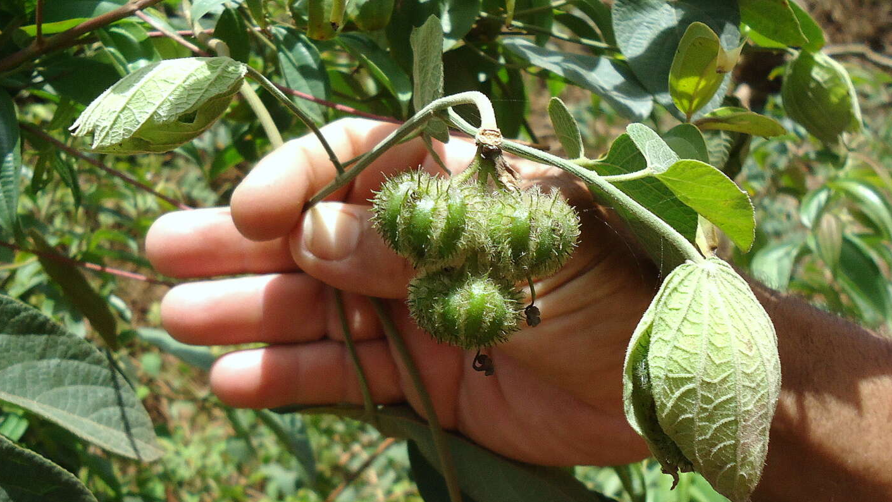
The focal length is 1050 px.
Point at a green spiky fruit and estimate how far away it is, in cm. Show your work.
Location: (465, 307)
Endpoints: (409, 297), (521, 317)
Apparent span = sqrt((521 - 409)^2 + (317 - 297)^2) = 114 px
True span ≈ 3.7 cm
Depth = focal length * true span / apparent span = 1050 * 3.7 / 114 = 34.1 cm
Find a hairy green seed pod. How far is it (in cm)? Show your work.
Location: (705, 377)
Endpoints: (694, 263), (717, 490)
Apparent span = sqrt((717 - 694)^2 + (490 - 263)^2) = 228 px
True span ≈ 6.5 cm
Depth = focal length * true span / apparent span = 1050 * 6.5 / 228 = 29.9 cm
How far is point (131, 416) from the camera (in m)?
0.388
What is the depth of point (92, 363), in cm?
38.3
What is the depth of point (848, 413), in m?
0.485
